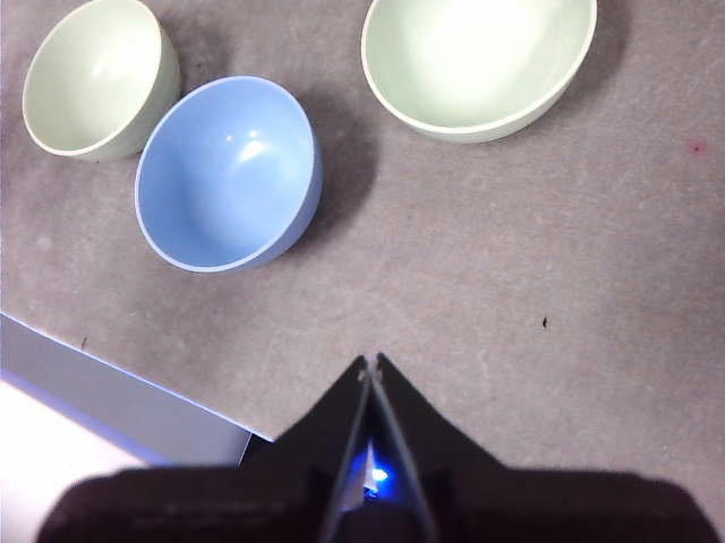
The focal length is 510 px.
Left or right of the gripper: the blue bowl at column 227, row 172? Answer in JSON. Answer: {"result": "left"}
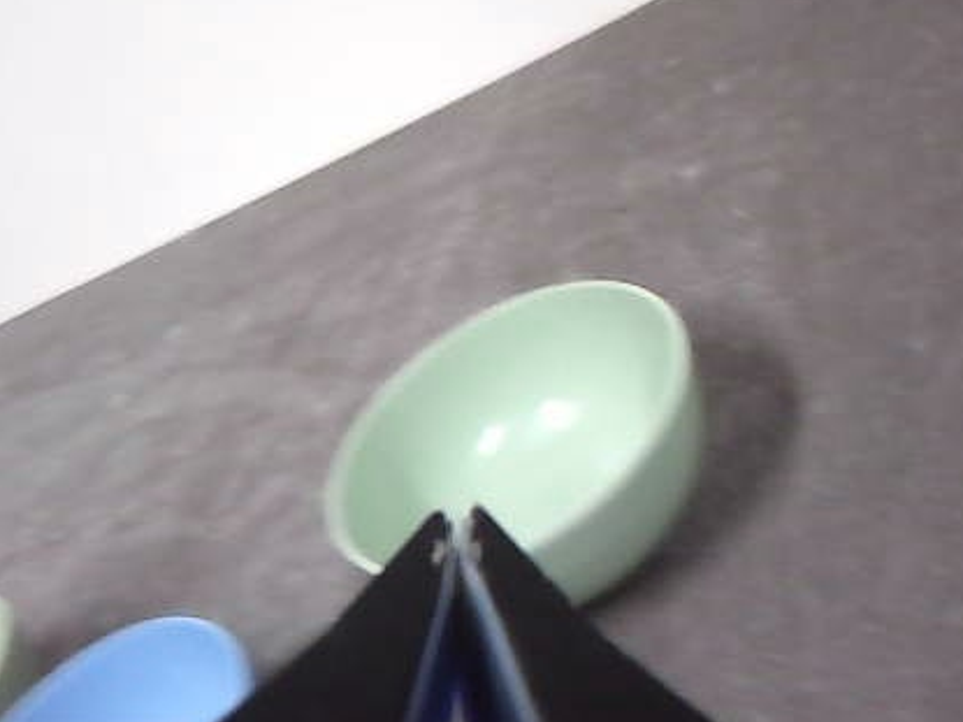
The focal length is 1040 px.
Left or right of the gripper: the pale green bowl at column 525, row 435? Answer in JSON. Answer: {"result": "right"}
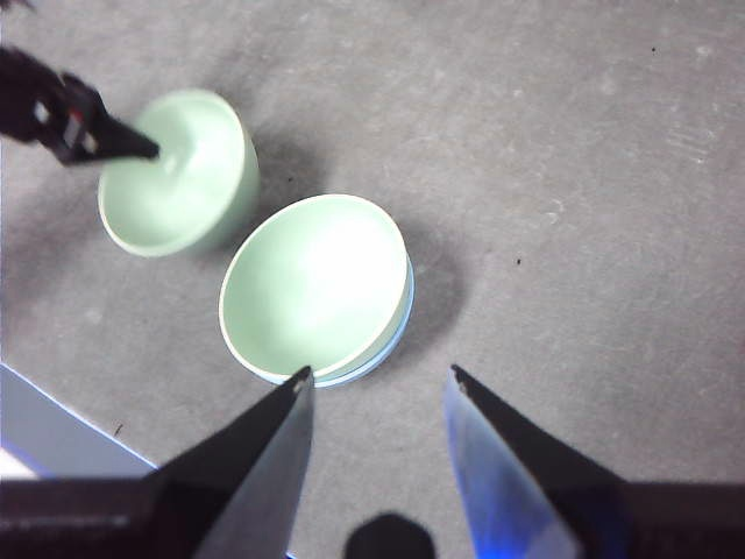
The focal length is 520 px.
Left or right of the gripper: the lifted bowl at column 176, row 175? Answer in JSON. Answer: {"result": "left"}
